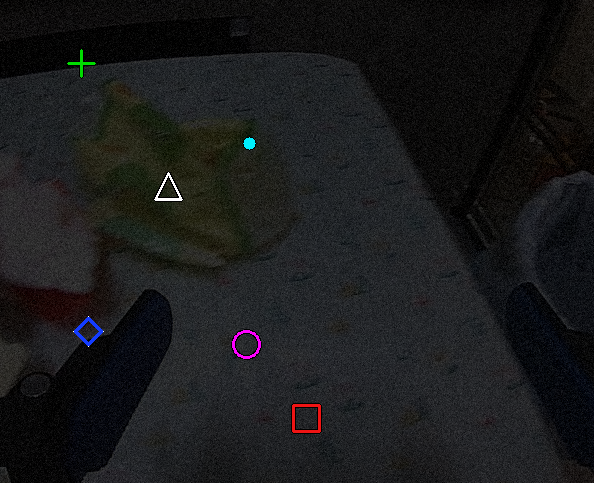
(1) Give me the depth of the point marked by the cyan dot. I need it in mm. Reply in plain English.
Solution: The point marked by the cyan dot lies at roughly 280 millimeters from the camera.
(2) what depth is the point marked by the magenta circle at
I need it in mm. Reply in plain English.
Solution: As far as I can tell, the point marked by the magenta circle is 283 millimeters from the camera.
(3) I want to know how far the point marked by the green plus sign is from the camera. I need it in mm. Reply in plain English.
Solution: Looking through the camera, the point marked by the green plus sign is about 677 millimeters away.
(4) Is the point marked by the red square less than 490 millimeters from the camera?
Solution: Yes
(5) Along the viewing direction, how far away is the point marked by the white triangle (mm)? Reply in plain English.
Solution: The photo places the point marked by the white triangle at a depth of 289 millimeters.
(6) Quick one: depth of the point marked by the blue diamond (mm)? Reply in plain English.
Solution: In camera coordinates, the point marked by the blue diamond has a depth of 277 millimeters.
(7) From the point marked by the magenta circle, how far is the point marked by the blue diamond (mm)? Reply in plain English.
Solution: Between the point marked by the magenta circle and the point marked by the blue diamond, the distance is 108 millimeters.
